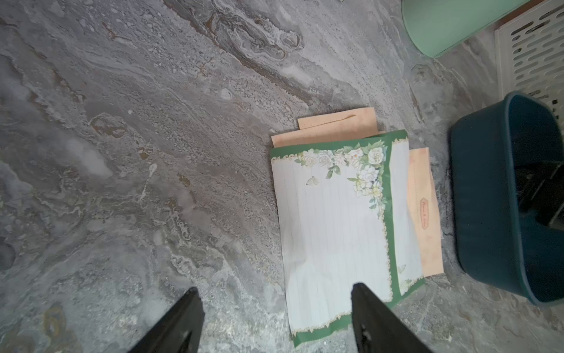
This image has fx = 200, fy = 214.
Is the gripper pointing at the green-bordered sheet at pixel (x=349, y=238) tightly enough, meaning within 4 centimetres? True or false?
false

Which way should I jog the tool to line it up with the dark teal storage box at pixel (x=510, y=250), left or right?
The dark teal storage box at pixel (x=510, y=250) is positioned to the gripper's right.

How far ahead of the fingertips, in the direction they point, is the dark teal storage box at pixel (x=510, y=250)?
Ignoring sideways offset, the dark teal storage box at pixel (x=510, y=250) is ahead of the fingertips along the gripper's axis by 10.0 centimetres.

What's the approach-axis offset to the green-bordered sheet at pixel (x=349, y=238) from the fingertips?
Projected onto the approach axis, the distance from the fingertips to the green-bordered sheet at pixel (x=349, y=238) comes to 8.5 centimetres.

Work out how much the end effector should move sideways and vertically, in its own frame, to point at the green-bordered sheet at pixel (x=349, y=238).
The in-plane displacement from the gripper axis to the green-bordered sheet at pixel (x=349, y=238) amounts to 7.1 centimetres right and 4.6 centimetres down.

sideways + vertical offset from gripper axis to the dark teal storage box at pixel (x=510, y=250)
The sideways and vertical offset from the gripper's axis to the dark teal storage box at pixel (x=510, y=250) is 26.0 centimetres right and 7.6 centimetres down.

